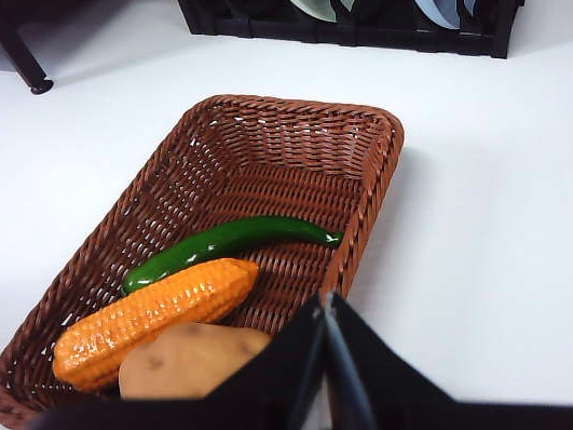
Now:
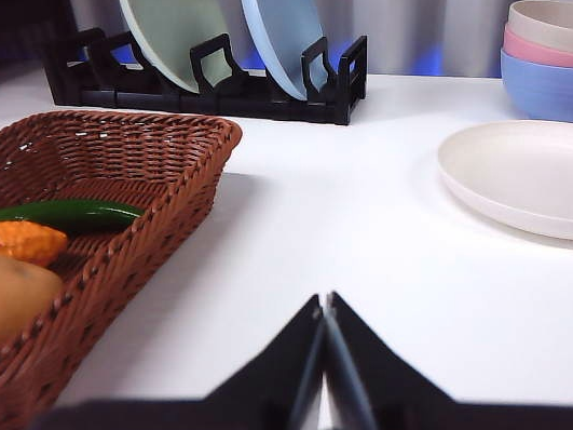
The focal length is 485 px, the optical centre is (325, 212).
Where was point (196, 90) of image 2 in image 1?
[333, 19]
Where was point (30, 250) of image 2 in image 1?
[236, 290]
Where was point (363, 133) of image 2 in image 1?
[526, 69]
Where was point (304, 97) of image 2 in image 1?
[456, 26]
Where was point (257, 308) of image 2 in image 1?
[433, 339]
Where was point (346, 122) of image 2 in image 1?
[505, 54]
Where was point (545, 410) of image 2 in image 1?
on the gripper
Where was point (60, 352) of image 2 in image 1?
hidden
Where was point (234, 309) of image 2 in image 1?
[412, 339]
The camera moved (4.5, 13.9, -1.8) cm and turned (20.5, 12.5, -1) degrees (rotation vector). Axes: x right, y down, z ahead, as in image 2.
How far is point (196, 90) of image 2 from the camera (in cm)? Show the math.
Same point in image 1: (333, 19)
Lens distortion: small
Without the rotation = (333, 19) rotated by (-20.5, -12.5, 1) degrees = (230, 200)
Parallax in y = 200 − 90 = 110 px
Pixels from centre = 200 − 212 = -12 px
Depth = (focal length × move down − pixels from centre × move ahead) ÷ parallax = (485 × 13.9 − (-12) × (-1.8)) ÷ 110 = (6741.5 − 21.6) ÷ 110 = 6719.9 ÷ 110 = 61.1 cm
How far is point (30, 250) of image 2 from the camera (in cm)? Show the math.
Same point in image 1: (236, 290)
Lens distortion: small
Without the rotation = (236, 290) rotated by (-20.5, -12.5, 1) degrees = (94, 500)
Parallax in y = 500 − 250 = 250 px
Pixels from centre = 500 − 212 = 288 px
Depth = (focal length × move down − pixels from centre × move ahead) ÷ parallax = (485 × 13.9 − 288 × (-1.8)) ÷ 250 = (6741.5 − (-518.4)) ÷ 250 = 7259.9 ÷ 250 = 29.0 cm
